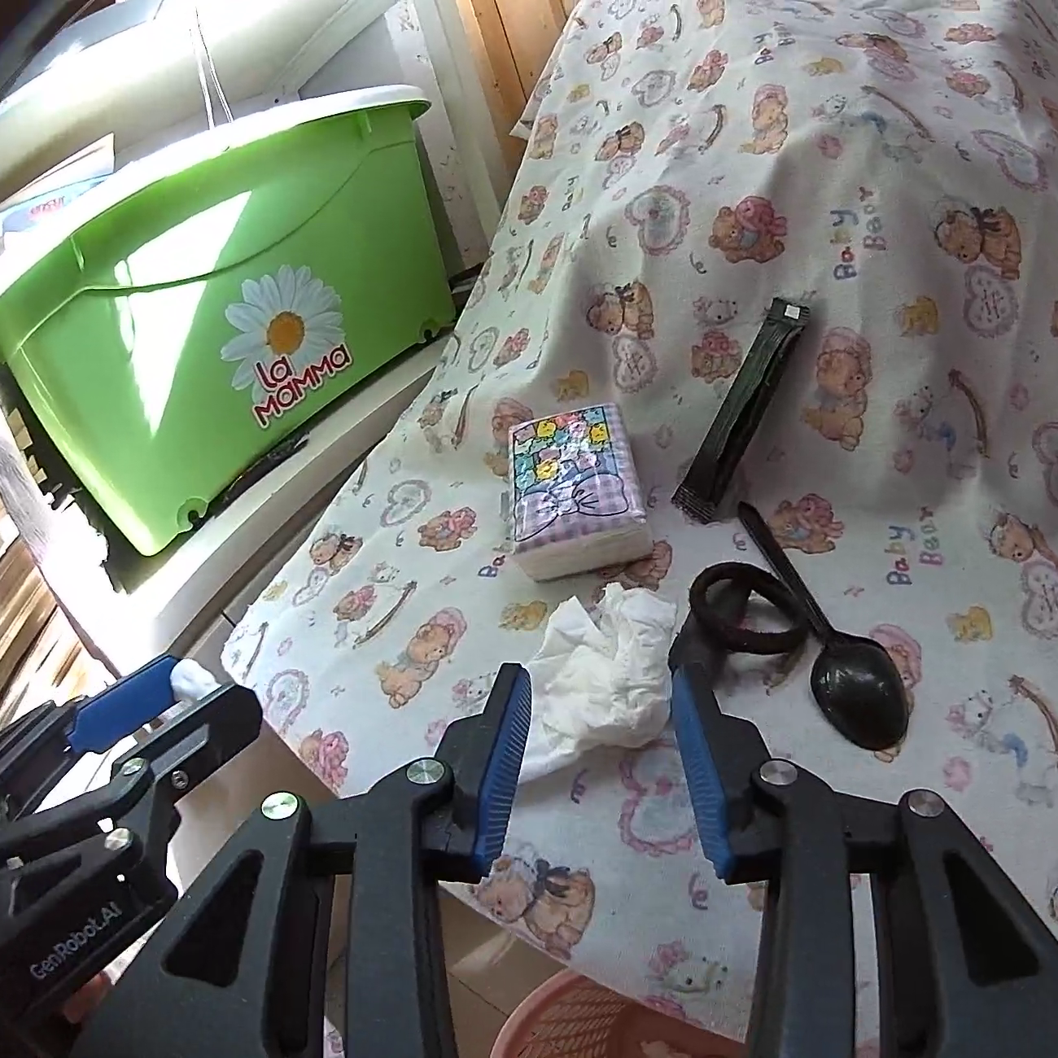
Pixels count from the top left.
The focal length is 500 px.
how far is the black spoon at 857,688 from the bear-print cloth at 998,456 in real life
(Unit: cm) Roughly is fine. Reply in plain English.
12cm or so.
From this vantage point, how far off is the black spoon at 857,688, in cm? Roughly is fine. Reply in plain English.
13cm.
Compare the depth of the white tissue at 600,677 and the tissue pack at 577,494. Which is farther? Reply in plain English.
It's the tissue pack.
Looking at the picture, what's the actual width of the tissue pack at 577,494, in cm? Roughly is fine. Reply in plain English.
I'd estimate 5cm.
